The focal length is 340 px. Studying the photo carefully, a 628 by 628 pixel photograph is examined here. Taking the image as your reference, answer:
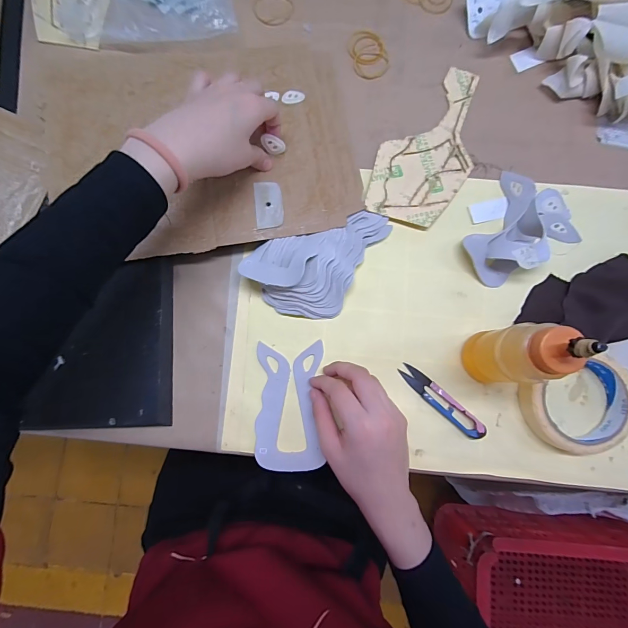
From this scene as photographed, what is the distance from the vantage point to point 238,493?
0.504 m

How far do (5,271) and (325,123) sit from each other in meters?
0.331

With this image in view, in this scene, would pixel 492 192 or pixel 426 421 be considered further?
pixel 492 192

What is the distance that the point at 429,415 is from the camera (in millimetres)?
341

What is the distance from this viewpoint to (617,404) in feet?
1.111

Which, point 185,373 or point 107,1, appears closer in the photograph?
point 185,373

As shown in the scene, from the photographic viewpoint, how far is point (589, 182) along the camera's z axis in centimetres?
39.6

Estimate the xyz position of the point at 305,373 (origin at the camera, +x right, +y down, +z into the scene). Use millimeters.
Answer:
(-9, 64, 351)

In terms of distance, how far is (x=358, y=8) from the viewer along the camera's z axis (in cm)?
41.7

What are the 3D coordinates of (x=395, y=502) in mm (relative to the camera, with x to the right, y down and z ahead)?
(72, 169, 295)

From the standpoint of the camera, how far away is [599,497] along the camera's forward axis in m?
0.392

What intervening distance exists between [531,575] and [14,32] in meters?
1.190

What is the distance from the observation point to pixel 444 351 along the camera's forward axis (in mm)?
353

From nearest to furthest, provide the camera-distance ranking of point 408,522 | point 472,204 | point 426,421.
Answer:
point 408,522 → point 426,421 → point 472,204

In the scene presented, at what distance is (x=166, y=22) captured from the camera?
1.271ft

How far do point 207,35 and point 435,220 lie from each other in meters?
0.328

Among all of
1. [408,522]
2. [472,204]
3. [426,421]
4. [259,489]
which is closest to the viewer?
[408,522]

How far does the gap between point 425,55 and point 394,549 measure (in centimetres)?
52.4

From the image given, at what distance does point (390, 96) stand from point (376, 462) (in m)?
0.393

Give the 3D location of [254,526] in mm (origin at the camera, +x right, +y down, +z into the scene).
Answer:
(-74, 263, 401)

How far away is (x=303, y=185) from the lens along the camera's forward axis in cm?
36.6

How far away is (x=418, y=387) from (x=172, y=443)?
25.8 centimetres
